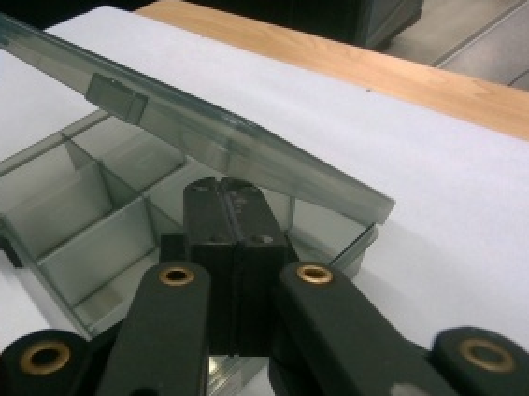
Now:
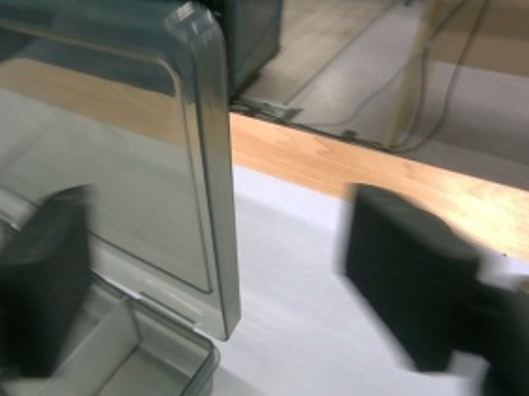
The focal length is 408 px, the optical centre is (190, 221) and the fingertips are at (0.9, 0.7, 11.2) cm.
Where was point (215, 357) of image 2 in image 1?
[374, 232]
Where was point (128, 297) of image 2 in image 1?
[293, 187]
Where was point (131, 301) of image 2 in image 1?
[296, 190]
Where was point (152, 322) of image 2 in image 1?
[311, 207]
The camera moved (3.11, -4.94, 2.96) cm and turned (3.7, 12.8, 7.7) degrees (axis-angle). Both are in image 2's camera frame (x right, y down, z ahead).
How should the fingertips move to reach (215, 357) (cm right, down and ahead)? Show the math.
Match in image 1: (374, 232)
Lens distortion: small
With the camera's turn undone = (374, 232) rotated by (-3.7, -12.8, -7.7) degrees = (275, 240)
Shift in y = 240 - 357 = -117 px
Pixels from centre = 240 - 221 = 19 px
Depth = (focal length · move down - pixels from centre · move ahead) / shift = (408 · (-4.94) - 19 · 2.96) / (-117) = (-2015.52 - 56.24) / (-117) = -2071.76 / (-117) = 17.7 cm
Right of the camera = (x - centre x) · depth / focal length = (215 - 190) · 17.7 / 408 = 1.1 cm
Down from the camera = (y - centre y) · depth / focal length = (357 - 221) · 17.7 / 408 = 5.9 cm
From the fingertips = (right, down, depth) - fingertips = (1.1, 5.9, 17.7) - (0.9, 0.7, 11.2) = (0.2, 5.2, 6.5) cm
Between the fingers? no
